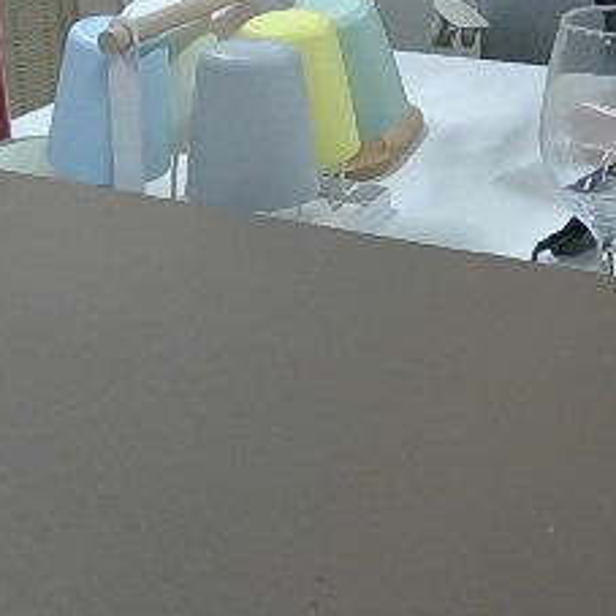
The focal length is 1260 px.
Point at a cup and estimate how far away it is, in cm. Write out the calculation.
Position in the image: (248, 164)
Edges: (190, 120), (310, 129)
Span in pixels = sqrt((310 - 190)**2 + (129 - 120)**2) = 120 px
Real span ~ 6.5 cm
Distance from the camera = focal length * real span / span in pixels = 1260 * 6.5 / 120 = 68.2 cm
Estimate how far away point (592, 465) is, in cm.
40.9
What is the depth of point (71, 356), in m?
0.48
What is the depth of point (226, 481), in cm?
40.3
